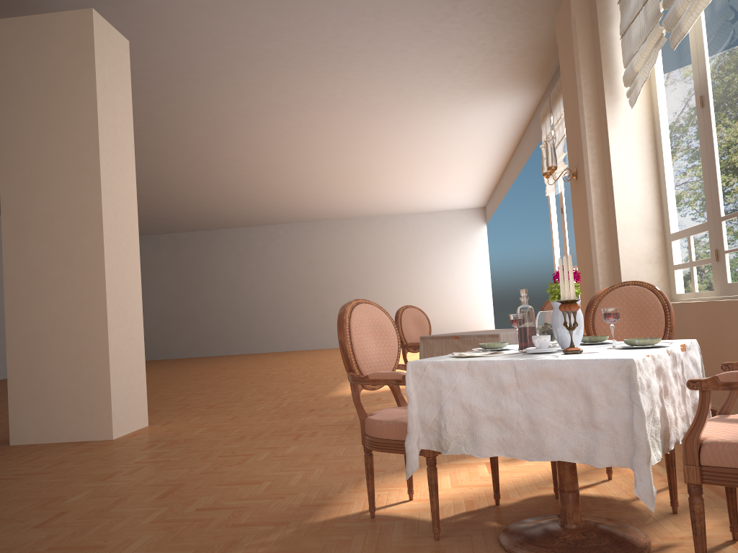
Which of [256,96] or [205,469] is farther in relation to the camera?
[256,96]

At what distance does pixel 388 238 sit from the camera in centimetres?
1980

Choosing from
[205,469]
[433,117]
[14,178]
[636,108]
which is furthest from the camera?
[433,117]

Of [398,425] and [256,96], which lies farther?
[256,96]

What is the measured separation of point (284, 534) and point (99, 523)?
0.94 metres

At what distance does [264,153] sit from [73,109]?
6.45 m

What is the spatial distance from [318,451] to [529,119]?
27.1 ft

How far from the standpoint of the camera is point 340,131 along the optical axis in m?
10.7

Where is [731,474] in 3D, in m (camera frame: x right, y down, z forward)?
(0.99, 0.52, 1.75)

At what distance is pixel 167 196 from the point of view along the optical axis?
14917 millimetres

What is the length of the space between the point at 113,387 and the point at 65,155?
198cm

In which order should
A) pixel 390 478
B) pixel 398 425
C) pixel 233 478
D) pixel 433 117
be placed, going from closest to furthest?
pixel 398 425
pixel 390 478
pixel 233 478
pixel 433 117

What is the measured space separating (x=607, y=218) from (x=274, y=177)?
9.60m

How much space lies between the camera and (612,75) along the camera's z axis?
197 inches

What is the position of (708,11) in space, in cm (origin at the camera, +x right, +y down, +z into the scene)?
(210, -169, 395)

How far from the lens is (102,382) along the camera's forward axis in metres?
5.23

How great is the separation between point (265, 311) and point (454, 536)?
18.0m

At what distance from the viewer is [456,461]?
3610 millimetres

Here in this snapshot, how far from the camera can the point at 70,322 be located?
5.28 m

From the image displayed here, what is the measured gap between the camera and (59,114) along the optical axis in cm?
538

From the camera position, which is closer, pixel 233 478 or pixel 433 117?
pixel 233 478

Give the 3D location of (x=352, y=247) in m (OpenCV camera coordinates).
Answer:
(-0.53, -1.15, 19.90)

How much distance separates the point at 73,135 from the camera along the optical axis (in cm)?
536
